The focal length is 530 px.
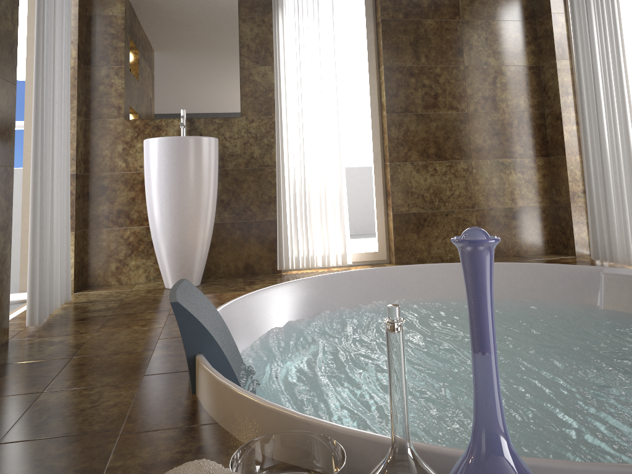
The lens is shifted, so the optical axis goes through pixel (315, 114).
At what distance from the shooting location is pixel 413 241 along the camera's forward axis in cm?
379

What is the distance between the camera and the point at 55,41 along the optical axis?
9.05 feet

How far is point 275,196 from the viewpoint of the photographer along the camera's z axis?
3663 millimetres

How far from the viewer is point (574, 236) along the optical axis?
3.79 metres

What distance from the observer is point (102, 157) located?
3.50 metres

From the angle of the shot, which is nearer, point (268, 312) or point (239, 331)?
point (239, 331)

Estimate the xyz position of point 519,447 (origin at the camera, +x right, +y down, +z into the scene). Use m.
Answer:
(0.39, 0.64, 1.02)

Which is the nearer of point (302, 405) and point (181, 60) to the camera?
point (302, 405)

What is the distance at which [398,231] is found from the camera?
378 cm

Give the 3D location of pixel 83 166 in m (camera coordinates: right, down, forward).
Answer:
(-1.51, 0.34, 3.45)

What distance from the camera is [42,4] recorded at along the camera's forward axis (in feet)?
8.37

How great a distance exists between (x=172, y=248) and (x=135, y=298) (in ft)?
1.09

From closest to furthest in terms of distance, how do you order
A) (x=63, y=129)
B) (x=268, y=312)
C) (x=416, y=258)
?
(x=268, y=312) → (x=63, y=129) → (x=416, y=258)

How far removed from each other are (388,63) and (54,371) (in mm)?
2853

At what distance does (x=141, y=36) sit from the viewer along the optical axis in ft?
11.9

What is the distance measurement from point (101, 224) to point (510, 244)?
2862 millimetres

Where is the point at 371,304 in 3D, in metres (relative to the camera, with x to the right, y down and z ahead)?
(0.23, 0.79, 2.22)

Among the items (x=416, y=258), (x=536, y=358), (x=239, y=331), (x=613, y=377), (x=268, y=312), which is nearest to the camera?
(x=613, y=377)

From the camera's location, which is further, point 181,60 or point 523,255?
point 523,255

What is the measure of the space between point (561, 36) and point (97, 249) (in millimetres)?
3598

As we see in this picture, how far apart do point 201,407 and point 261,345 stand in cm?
57

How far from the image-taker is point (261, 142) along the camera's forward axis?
370 cm

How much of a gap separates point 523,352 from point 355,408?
611mm
